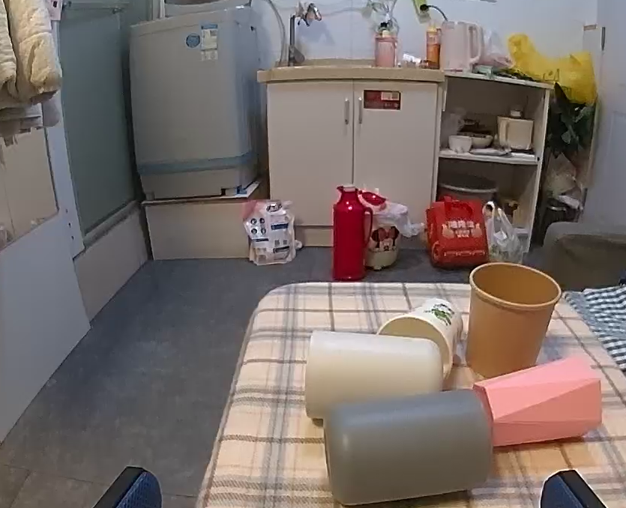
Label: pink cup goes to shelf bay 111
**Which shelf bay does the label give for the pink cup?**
Bay 111

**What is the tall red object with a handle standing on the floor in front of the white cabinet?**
It is a red thermos flask.

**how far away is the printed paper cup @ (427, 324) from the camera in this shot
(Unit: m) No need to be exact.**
Depth: 0.4 m.

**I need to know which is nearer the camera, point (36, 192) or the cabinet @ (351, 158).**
Point (36, 192), I think.

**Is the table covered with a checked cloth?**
Yes, it is.

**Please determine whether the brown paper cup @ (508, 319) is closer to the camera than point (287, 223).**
Yep

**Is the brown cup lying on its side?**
No, it is upright.

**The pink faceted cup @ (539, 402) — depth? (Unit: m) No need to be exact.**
Around 0.3 m.

